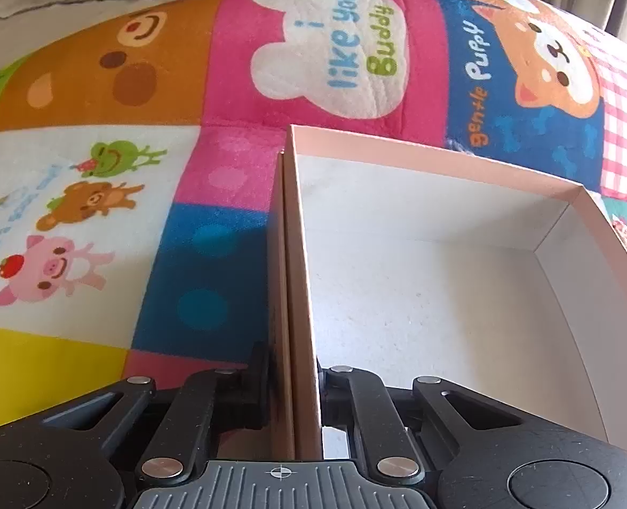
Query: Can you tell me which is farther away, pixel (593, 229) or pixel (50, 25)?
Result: Pixel (50, 25)
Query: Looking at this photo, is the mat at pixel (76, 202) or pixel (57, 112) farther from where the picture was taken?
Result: Pixel (57, 112)
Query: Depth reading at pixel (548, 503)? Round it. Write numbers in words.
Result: Two inches
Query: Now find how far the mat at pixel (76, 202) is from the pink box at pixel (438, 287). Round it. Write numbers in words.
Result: Nine inches
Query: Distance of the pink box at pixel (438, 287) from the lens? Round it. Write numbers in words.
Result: Eight inches
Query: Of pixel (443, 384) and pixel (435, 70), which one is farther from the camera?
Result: Pixel (435, 70)
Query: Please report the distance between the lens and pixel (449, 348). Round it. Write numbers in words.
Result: Seven inches
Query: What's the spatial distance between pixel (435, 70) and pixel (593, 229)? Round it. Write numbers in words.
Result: Seven inches
